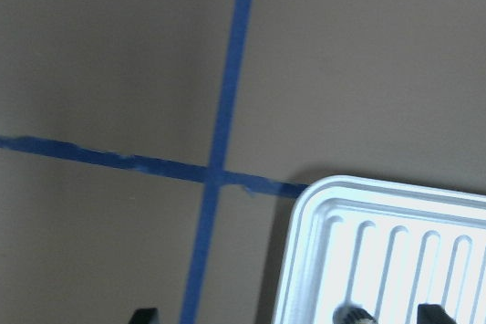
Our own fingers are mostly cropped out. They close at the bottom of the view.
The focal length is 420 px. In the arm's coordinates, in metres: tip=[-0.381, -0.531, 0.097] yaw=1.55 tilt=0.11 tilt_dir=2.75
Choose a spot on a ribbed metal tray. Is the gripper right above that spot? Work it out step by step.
Ribbed metal tray: pixel (382, 246)
Where the gripper would land: (267, 256)
Error right in the image ≈ 0.070 m
Error up in the image ≈ 0.004 m
Image right, in the arm's axes = (cos(yaw), sin(yaw)) = (cos(1.55), sin(1.55)) = (0.021, 1.000)
Image up, in the arm's axes = (-sin(yaw), cos(yaw)) = (-1.000, 0.021)
Move = error right * image right + error up * image up = 0.070 * (0.021, 1.000) + 0.004 * (-1.000, 0.021) = (-0.003, 0.070) m
Target = tip + move = (-0.381, -0.531) + (-0.003, 0.070) = (-0.384, -0.461) m
Length of the move = sqrt((-0.003)^2 + 0.070^2) = 0.070 m
Lined up (within 0.02 m)? 0.070 >= 0.02, so no
